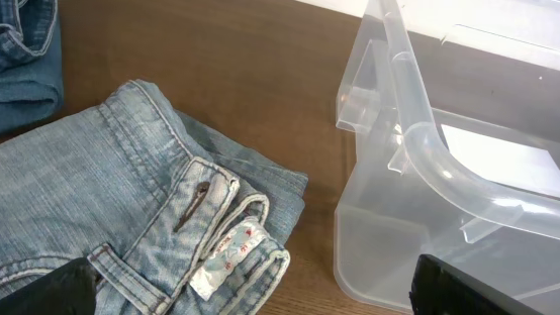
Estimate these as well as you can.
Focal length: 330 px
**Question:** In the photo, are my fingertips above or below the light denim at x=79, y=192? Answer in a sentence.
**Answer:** The fingertips appear below the light denim at x=79, y=192 in the photo.

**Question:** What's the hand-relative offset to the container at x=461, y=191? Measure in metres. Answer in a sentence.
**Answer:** The move that takes the tool tip to the container, in its own frame, is 0.071 metres to the right, 0.013 metres up and 0.024 metres forward.

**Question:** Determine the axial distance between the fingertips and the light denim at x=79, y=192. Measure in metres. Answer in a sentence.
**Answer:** The forward offset of the light denim at x=79, y=192 from the gripper's fingertips along the approach axis is 0.092 metres.

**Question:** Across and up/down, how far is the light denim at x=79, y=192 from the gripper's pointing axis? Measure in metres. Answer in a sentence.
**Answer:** Aligning the claw with the light denim at x=79, y=192 in the end effector's frame takes 0.103 metres to the left and 0.030 metres down.

